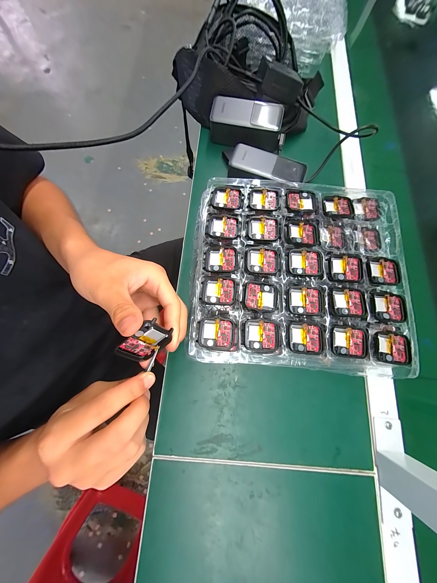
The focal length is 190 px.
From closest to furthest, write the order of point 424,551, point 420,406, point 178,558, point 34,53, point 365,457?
1. point 178,558
2. point 365,457
3. point 424,551
4. point 420,406
5. point 34,53

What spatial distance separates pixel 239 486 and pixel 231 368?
0.472ft

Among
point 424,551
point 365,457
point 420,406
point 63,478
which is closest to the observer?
point 63,478

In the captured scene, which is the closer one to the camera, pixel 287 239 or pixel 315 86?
pixel 287 239

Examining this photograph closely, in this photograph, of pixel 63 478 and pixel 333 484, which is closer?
pixel 63 478

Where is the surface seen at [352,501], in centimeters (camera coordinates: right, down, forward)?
(17.2, 27.0, 24.5)

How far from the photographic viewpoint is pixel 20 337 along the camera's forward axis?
229 mm

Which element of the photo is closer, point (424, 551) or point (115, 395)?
point (115, 395)

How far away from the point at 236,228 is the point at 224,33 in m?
0.40

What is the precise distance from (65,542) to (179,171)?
1671 millimetres

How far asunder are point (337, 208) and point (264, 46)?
1.557ft

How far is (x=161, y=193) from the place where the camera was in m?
1.19

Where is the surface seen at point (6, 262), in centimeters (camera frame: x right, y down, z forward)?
(-22.3, -3.1, 20.0)

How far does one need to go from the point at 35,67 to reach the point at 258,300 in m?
2.43

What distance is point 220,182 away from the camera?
291 mm

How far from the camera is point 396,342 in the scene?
0.780 ft

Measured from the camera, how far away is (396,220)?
0.28 meters

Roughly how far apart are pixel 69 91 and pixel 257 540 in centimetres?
245.3

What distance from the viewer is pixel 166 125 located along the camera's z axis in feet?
4.29

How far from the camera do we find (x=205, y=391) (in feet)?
0.90

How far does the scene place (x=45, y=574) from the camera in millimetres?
518

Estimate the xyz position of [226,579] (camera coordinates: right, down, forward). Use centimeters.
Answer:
(1.0, 33.9, 22.4)

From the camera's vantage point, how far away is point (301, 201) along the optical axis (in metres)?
0.28
